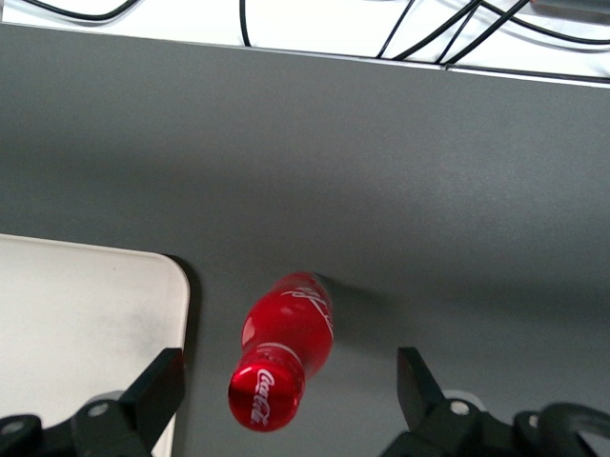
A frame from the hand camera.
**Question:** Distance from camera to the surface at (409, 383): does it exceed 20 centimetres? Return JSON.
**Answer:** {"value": false}

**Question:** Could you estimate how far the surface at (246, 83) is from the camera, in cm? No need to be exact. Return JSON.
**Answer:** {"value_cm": 32}

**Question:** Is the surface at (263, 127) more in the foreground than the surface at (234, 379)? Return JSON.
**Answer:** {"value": false}

